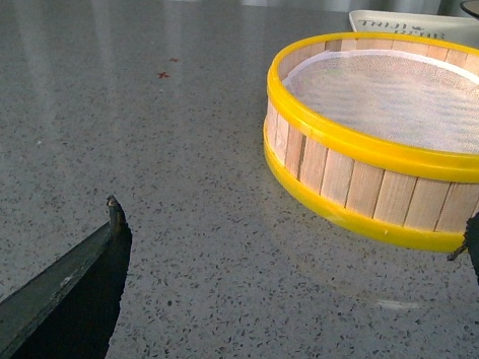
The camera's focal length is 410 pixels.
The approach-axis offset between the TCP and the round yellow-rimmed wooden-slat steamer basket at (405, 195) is 4.1 in.
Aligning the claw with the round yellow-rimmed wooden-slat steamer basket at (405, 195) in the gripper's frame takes 2.9 in to the right and 2.7 in down.
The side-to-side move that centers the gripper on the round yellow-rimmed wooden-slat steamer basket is 2.9 in to the right.
